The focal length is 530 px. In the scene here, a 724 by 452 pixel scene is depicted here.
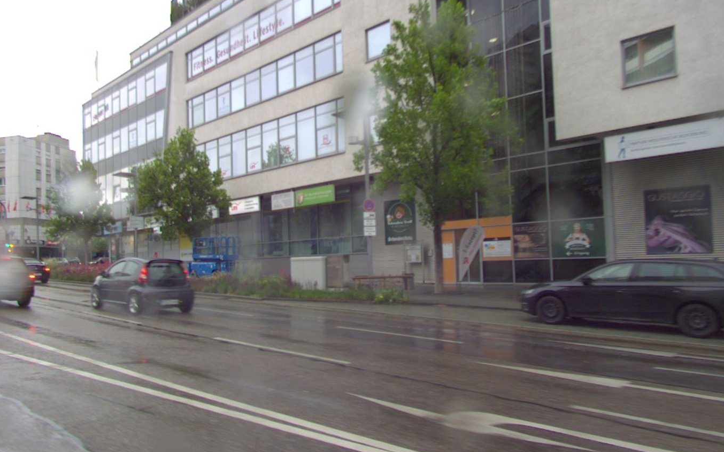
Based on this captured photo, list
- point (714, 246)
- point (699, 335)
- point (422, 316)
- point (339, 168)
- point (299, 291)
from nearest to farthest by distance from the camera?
point (699, 335) < point (422, 316) < point (299, 291) < point (714, 246) < point (339, 168)

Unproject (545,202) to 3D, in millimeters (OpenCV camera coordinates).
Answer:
(8588, -1053, 26583)

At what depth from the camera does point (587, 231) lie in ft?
72.9

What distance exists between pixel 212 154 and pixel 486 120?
24.1m

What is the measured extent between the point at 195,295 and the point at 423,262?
627 inches

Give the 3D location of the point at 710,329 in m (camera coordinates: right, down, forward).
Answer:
(6.37, 1.88, 10.64)

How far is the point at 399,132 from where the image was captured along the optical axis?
63.0ft

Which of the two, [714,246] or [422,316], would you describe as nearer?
[422,316]

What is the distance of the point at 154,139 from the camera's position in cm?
4128

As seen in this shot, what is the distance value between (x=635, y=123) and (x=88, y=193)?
38.5 meters

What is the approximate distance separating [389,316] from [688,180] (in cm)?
1290

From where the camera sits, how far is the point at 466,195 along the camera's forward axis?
1949cm

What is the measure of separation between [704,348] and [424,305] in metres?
7.76

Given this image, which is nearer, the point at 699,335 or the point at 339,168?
the point at 699,335

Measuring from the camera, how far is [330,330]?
18.3 meters

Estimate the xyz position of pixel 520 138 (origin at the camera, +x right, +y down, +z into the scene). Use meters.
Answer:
(6.05, -3.30, 21.67)

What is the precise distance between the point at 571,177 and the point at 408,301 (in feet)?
32.5

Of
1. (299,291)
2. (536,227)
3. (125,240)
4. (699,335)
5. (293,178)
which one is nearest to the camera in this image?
(699,335)

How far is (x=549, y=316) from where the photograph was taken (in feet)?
40.9

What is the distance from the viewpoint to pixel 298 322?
19463 mm

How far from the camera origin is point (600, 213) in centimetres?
2193

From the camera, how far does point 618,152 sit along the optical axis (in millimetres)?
20244
